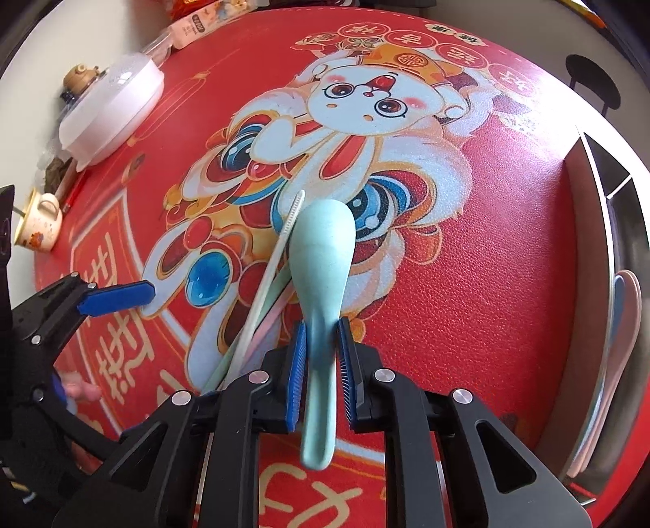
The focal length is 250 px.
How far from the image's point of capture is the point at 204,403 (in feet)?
0.229

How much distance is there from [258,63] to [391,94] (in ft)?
0.624

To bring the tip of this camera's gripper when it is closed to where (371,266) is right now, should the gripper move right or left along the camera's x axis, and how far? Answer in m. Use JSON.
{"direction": "right", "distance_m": 0.027}

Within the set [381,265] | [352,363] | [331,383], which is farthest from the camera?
[381,265]

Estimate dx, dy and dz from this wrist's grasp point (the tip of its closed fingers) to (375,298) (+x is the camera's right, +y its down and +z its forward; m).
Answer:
(0.028, -0.022, 0.002)

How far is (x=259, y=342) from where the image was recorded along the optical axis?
0.135 metres

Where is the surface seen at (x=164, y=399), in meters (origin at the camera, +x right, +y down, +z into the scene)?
(-0.110, 0.091, 0.134)

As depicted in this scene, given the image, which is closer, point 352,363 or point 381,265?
point 352,363

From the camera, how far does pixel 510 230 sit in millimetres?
126

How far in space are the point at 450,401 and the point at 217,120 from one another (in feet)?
0.919

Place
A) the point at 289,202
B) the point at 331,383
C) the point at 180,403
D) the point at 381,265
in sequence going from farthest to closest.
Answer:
the point at 289,202
the point at 381,265
the point at 331,383
the point at 180,403

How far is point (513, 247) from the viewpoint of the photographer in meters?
0.122

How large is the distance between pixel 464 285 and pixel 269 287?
0.111 m

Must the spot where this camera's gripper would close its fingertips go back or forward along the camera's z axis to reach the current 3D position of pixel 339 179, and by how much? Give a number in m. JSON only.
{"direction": "forward", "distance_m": 0.027}

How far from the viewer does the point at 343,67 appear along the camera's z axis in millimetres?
200

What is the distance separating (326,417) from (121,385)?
17.4 centimetres

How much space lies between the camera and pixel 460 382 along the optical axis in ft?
0.357

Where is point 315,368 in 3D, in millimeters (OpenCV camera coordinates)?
(-2, 47, 112)

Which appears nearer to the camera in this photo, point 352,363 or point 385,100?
point 352,363

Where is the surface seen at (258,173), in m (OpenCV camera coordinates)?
(-0.046, -0.071, 0.171)

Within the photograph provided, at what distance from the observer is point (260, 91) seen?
208mm

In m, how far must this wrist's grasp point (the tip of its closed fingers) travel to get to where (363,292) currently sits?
0.033

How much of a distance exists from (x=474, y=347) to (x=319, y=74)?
0.898 feet

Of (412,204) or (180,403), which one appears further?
(412,204)

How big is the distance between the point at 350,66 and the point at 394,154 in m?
0.145

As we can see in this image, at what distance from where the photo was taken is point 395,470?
4.4 cm

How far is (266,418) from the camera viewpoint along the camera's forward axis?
0.214 feet
